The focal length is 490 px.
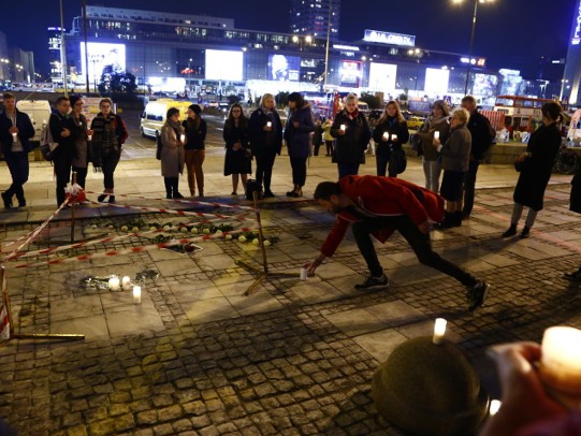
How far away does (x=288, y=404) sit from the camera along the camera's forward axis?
365 cm

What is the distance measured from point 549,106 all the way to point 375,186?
3733mm

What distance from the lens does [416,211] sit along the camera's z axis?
476cm

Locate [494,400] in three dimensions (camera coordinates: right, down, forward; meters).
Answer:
(1.52, 1.35, 3.68)

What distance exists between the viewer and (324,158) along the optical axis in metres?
18.6

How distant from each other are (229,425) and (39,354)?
1.96m

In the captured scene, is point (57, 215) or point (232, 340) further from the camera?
point (57, 215)

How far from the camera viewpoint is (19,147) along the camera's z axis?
877 cm

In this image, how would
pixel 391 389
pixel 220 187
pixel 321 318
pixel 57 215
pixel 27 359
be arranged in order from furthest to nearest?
pixel 220 187
pixel 57 215
pixel 321 318
pixel 27 359
pixel 391 389

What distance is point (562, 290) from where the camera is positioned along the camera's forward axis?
6.08 m

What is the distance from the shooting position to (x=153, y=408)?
11.6 ft

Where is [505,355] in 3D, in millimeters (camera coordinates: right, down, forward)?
(621, 399, 1428)

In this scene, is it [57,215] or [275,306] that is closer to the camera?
[275,306]

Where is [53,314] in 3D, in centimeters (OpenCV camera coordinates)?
(-244, 99, 501)

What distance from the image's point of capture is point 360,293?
18.9ft

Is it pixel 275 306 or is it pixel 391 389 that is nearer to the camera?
pixel 391 389

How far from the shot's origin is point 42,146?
8533 millimetres

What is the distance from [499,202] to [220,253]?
7246 mm

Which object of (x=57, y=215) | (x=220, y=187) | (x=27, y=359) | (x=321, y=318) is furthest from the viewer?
(x=220, y=187)

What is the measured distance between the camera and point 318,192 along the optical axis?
15.7 ft

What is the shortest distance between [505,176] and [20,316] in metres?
14.4

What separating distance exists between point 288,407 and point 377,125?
720 cm

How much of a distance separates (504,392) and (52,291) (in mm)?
5355
